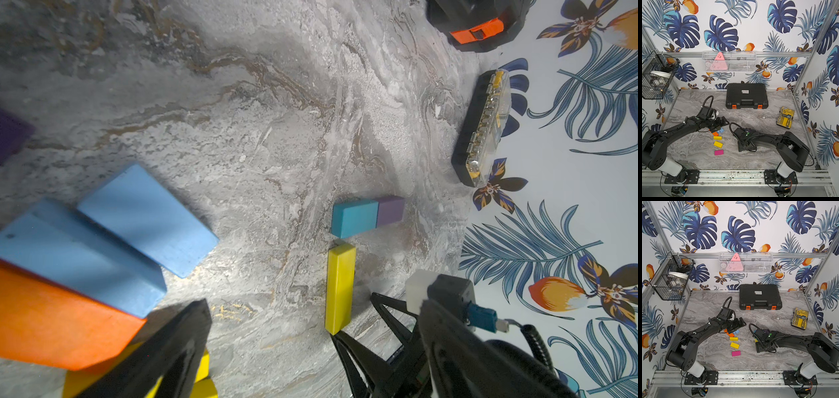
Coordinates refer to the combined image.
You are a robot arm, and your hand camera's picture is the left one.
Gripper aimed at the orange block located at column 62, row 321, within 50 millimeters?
No.
